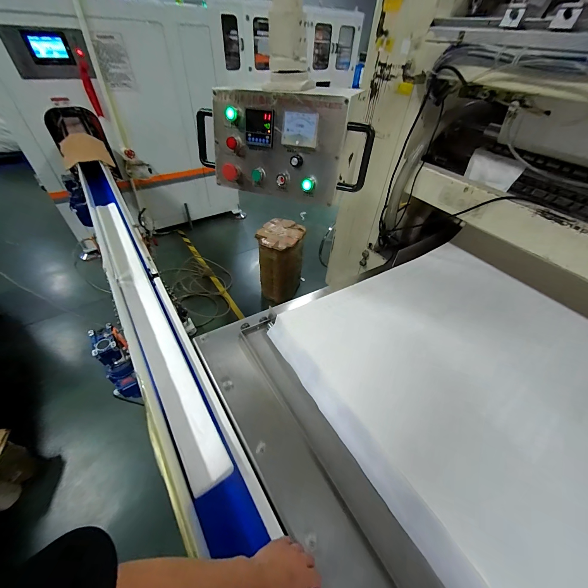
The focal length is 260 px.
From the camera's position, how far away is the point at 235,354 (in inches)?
31.77

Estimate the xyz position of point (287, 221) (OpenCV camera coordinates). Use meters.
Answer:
(-0.043, -0.526, 1.883)

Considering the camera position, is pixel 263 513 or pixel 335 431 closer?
pixel 263 513

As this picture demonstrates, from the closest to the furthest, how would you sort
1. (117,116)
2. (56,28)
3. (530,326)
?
(530,326) → (56,28) → (117,116)

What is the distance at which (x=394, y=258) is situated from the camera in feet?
4.133

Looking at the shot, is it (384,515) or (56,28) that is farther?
(56,28)

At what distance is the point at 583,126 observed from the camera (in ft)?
2.131

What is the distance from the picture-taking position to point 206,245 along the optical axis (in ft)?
9.033

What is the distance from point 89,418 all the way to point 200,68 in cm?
241.3

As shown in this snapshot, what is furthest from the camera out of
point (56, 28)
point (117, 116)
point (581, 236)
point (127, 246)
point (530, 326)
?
point (117, 116)

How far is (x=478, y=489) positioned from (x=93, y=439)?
5.091 feet

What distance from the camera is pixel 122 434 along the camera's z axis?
4.127 ft

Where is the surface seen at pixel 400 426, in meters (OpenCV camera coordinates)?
(0.348, 0.432, 0.849)

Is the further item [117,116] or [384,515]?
[117,116]

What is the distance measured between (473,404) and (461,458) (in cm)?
15.8

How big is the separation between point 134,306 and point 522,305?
4.576 ft

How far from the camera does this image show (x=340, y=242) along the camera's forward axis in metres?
1.557

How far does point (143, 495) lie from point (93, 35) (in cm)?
244.0

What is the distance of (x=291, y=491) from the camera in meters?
0.577

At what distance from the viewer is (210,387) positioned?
0.716m

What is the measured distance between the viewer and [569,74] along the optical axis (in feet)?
1.846

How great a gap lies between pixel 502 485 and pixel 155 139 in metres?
2.664

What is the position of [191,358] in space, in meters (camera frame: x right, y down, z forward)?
(-0.304, 0.191, 0.770)
